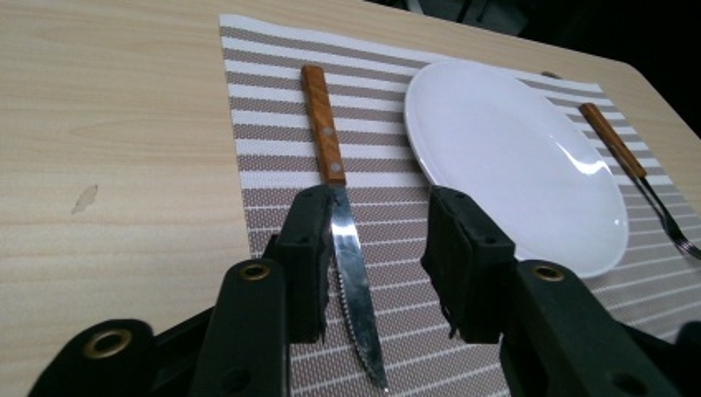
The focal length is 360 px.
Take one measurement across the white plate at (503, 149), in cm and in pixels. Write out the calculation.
Physical size ≈ 19.8 cm
Opposite edges: (415, 76), (621, 255)
Size in pixels = √((621 - 415)² + (255 - 76)²) = 273 px
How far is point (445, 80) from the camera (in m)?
0.30
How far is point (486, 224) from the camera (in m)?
0.08
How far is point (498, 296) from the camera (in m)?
0.08
